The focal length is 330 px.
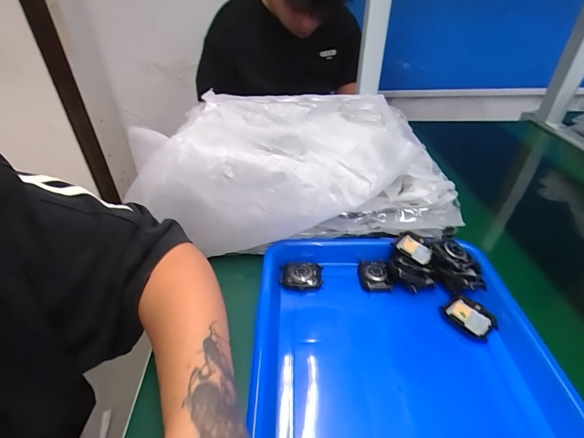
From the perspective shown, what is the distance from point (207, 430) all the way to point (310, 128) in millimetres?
311

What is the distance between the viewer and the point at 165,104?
1.394 metres

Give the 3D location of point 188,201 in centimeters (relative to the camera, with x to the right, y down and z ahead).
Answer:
(-11.3, -1.9, 36.3)

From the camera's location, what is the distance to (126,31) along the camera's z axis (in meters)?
1.305

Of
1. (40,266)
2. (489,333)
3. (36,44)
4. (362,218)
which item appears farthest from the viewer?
(36,44)

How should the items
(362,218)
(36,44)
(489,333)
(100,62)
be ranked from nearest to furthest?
1. (489,333)
2. (362,218)
3. (36,44)
4. (100,62)

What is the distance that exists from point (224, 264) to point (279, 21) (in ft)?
2.974

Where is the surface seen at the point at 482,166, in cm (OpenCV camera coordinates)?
(48.3, -13.4, 84.6)

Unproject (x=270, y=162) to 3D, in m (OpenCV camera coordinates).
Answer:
(-0.023, -0.060, 0.352)

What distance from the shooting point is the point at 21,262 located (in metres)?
0.229

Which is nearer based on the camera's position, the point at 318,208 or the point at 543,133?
the point at 318,208

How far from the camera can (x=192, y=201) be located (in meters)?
0.364

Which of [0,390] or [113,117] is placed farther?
[113,117]

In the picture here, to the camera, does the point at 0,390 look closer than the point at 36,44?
Yes

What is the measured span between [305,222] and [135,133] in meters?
0.206

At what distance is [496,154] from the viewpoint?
82.3 centimetres

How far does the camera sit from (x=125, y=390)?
951mm

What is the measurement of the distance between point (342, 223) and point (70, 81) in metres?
1.061

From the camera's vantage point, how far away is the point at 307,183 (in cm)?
35.3

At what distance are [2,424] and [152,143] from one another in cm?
26.5

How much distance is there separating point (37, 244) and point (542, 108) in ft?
3.054

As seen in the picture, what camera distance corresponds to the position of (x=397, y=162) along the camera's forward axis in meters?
0.339

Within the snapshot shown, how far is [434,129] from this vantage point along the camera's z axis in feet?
2.680
